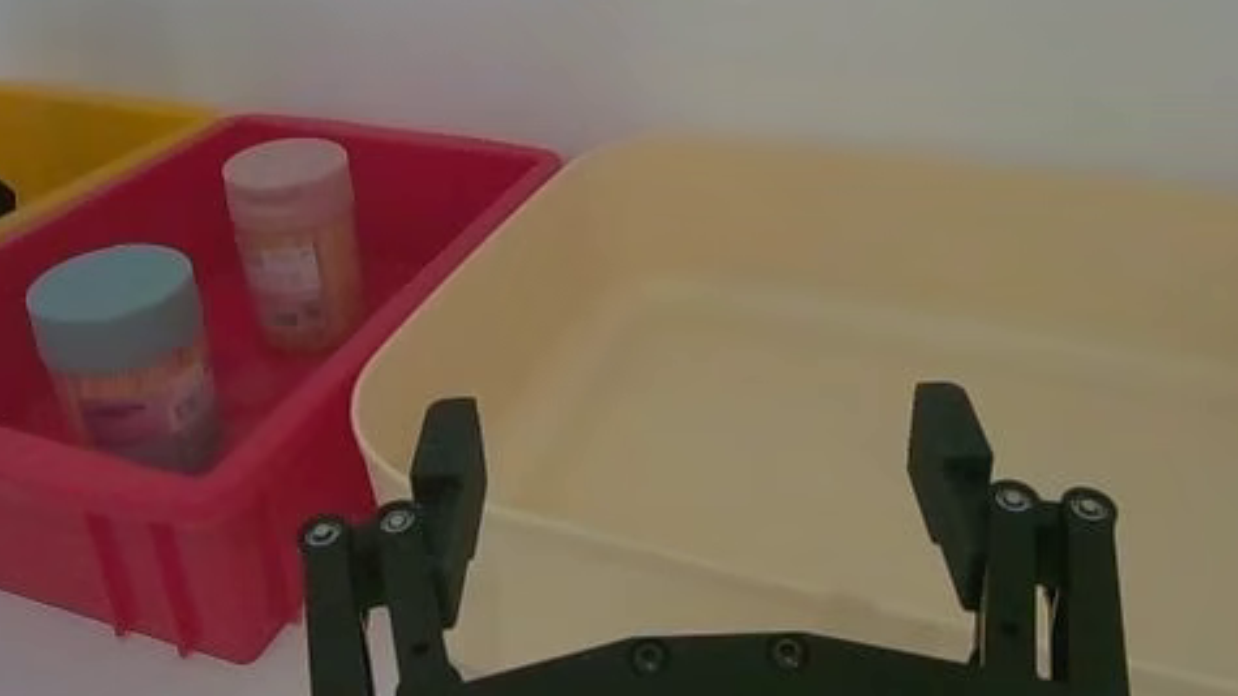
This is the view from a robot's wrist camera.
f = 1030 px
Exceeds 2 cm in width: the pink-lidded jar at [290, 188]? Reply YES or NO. YES
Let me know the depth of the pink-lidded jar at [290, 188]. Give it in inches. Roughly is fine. approximately 16 in
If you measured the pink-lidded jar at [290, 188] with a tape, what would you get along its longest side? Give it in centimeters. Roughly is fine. approximately 9 cm
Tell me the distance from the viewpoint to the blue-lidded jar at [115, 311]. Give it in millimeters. approximately 313 mm
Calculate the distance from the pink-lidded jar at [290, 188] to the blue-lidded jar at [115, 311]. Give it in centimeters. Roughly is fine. approximately 10 cm
